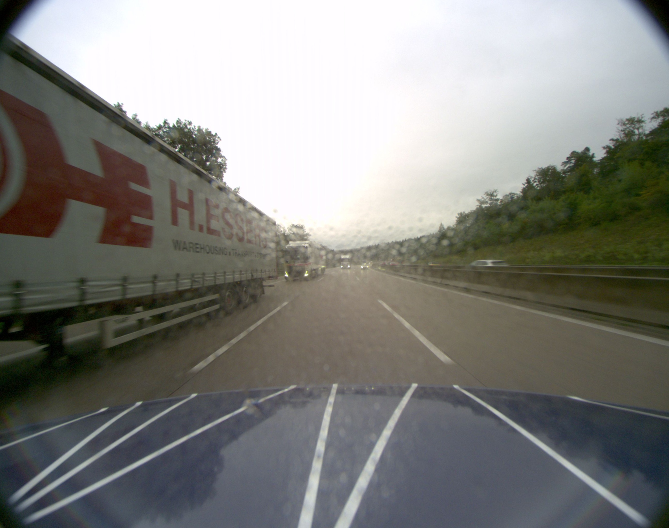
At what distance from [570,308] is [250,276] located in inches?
404

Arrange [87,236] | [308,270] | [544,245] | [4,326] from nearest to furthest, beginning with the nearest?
[4,326], [87,236], [308,270], [544,245]

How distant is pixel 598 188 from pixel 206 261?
7877 centimetres

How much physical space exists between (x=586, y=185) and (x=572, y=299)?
3160 inches

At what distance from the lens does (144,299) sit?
13.2 ft

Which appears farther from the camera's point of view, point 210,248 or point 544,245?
point 544,245

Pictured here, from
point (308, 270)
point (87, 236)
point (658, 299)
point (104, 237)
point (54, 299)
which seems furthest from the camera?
point (308, 270)

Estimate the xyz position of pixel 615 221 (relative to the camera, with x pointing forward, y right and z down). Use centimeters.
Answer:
(3143, 3743, -601)

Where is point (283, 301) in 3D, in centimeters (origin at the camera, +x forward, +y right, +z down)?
(1076, -242, 160)

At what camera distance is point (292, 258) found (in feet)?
76.7

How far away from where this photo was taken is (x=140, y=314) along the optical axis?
4691mm

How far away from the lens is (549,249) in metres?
36.4

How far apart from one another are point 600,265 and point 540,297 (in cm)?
2918

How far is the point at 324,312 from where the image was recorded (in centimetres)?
820

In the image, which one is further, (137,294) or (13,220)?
(137,294)

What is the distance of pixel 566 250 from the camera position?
33.0m

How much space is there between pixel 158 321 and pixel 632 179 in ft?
223

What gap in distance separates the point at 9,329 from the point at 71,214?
1.41 meters

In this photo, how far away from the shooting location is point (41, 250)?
2.65 meters

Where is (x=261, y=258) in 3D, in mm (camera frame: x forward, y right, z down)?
(10255, -3245, -336)

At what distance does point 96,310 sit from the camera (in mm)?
3222

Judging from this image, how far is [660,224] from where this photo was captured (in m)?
25.6
